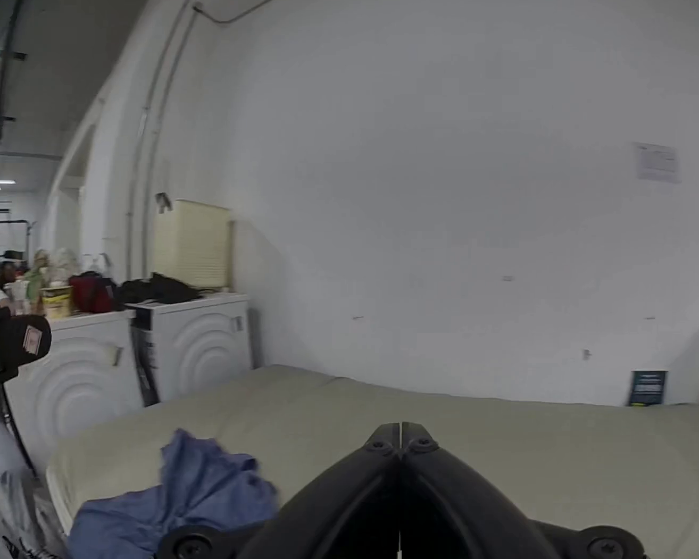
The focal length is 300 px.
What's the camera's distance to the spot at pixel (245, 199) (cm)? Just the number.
174.0
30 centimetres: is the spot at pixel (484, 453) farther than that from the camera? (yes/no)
yes
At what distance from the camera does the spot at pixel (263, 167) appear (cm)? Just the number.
166.5
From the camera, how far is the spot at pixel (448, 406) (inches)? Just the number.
38.3
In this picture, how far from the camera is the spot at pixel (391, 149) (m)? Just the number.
1.280
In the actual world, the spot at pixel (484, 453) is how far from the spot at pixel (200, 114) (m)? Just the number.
2.756
